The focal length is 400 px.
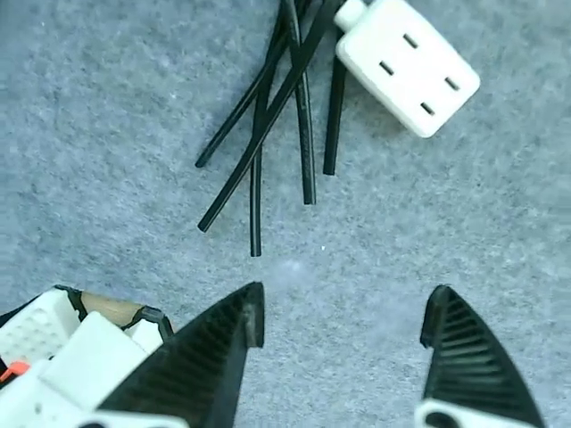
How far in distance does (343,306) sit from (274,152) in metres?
0.098

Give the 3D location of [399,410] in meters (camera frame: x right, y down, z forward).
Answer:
(0.068, 0.129, 0.265)

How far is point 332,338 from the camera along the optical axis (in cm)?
24.0

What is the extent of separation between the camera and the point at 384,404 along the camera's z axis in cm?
26.3

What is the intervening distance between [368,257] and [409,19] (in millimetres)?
115

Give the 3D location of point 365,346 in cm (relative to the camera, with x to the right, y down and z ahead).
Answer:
(4.2, 7.9, 24.1)

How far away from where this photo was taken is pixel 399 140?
7.15 inches

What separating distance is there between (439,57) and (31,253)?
0.225 m

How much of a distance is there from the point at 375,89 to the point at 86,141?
13.4 centimetres

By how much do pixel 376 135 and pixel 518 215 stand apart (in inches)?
3.22

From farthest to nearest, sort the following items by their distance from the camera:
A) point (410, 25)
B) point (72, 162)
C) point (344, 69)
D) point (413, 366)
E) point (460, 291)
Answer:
point (413, 366) → point (460, 291) → point (72, 162) → point (344, 69) → point (410, 25)

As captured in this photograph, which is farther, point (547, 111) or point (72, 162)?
point (72, 162)

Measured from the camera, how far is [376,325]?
0.764 feet

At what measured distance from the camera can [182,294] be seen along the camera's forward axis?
23.0cm

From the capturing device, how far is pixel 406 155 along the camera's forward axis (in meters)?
0.185

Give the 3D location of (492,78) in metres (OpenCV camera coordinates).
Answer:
(0.081, -0.056, 0.167)

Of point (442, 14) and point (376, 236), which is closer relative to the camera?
point (442, 14)

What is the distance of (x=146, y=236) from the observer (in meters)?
0.213

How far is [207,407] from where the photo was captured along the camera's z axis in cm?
7.9

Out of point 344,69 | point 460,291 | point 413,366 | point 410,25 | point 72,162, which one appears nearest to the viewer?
point 410,25

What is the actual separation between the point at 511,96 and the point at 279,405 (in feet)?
0.747

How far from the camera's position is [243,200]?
0.655ft

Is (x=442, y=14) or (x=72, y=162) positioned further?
(x=72, y=162)
